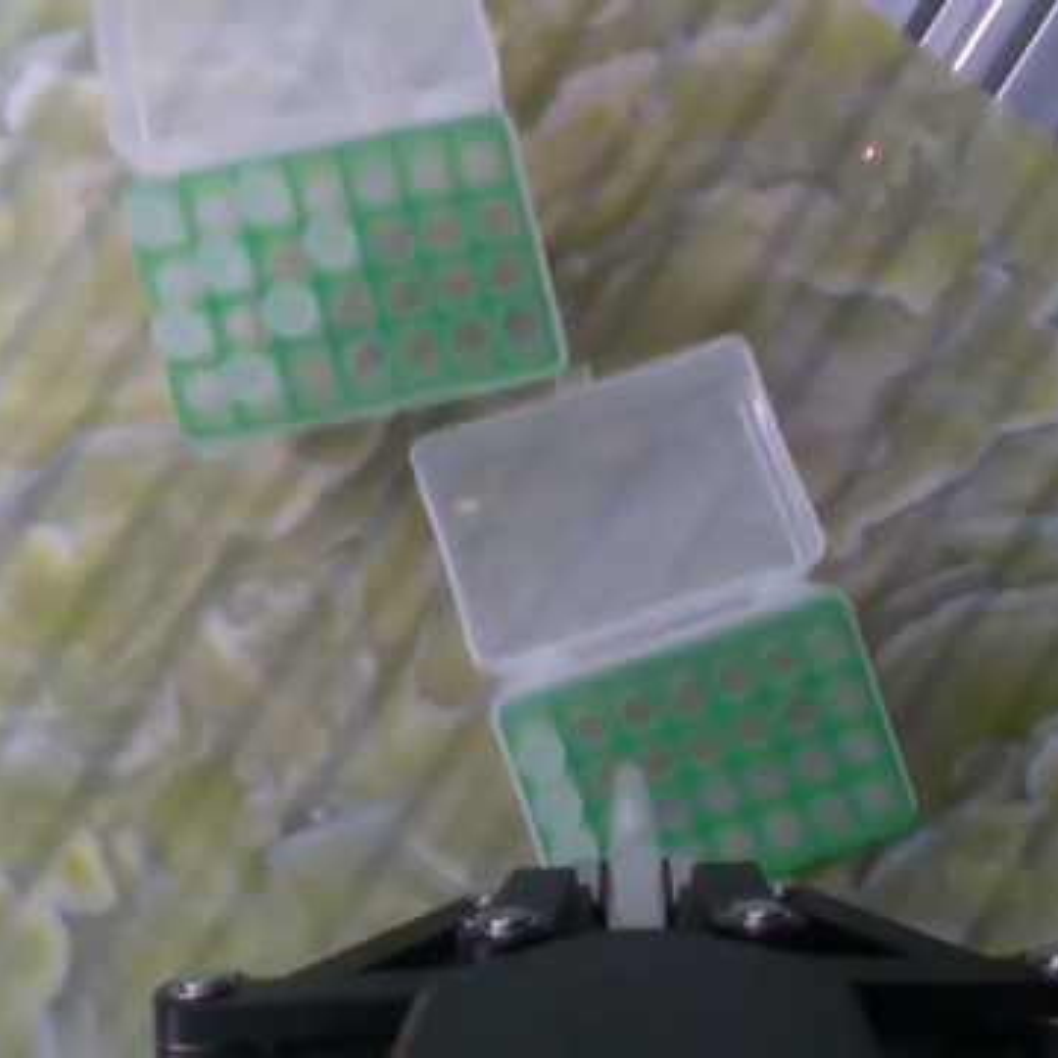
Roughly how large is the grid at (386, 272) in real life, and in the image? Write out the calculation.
True span ≈ 12.1 cm
Endpoints: (151, 321), (539, 241)
Span in pixels = √((539 - 151)² + (321 - 241)²) = 396 px
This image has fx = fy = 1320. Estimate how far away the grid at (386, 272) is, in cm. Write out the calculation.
Depth = focal length · true span / span in pixels = 1320 · 12.1 / 396 = 40.3 cm
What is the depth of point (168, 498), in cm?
54.8
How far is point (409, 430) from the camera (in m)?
0.556
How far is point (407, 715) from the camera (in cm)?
56.2
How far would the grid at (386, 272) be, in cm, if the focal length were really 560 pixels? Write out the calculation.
Depth = focal length · true span / span in pixels = 560 · 12.1 / 396 = 17.1 cm
